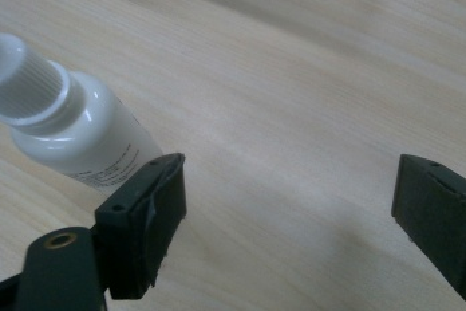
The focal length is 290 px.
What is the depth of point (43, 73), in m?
0.07
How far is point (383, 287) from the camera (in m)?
0.12
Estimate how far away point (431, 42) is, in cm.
15.8
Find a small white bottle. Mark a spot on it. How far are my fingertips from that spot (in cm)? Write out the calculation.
Where the fingertips would meet: at (284, 172), depth ≈ 11.2 cm
Small white bottle: at (78, 133), depth ≈ 8.2 cm
Forward = object depth − fingertip depth = 8.2 − 11.2 = -3.0 cm
Right of the fingertips ≈ -6.1 cm
Down from the fingertips ≈ -1.3 cm
Distance = √(forward² + right² + down²) = √((-3.0)² + (-6.1)² + (-1.3)²) = 6.9 cm
